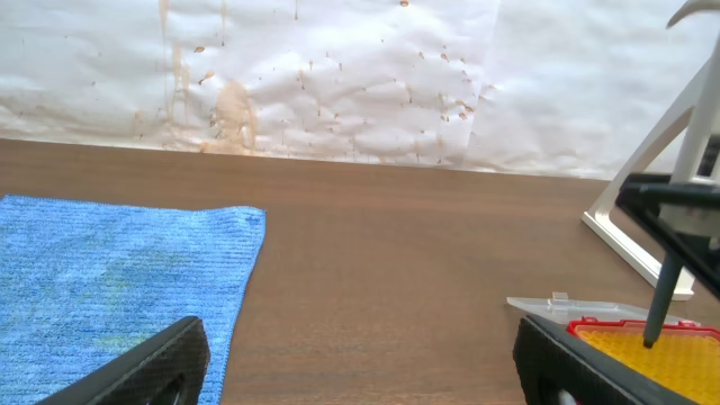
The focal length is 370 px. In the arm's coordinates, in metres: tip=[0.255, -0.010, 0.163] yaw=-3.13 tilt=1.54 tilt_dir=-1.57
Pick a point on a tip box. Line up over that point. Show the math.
Tip box: pixel (675, 354)
Spot straight below the gripper: below the image
Offset right in the image ≈ 0.237 m
Offset up in the image ≈ 0.120 m
Image right, in the arm's axes = (cos(yaw), sin(yaw)) = (cos(-3.13), sin(-3.13)) = (-1.000, -0.012)
Image up, in the arm's axes = (-sin(yaw), cos(yaw)) = (0.012, -1.000)
Move = offset right × image right + offset up × image up = 0.237 × (-1.000, -0.012) + 0.120 × (0.012, -1.000) = (-0.236, -0.123) m
New position = tip + move = (0.255, -0.010) + (-0.236, -0.123) = (0.019, -0.133) m
Distance to move = √((-0.236)² + (-0.123)²) = 0.266 m
Lined up before moving (within 0.02 m)? 0.266 ≥ 0.02, so no
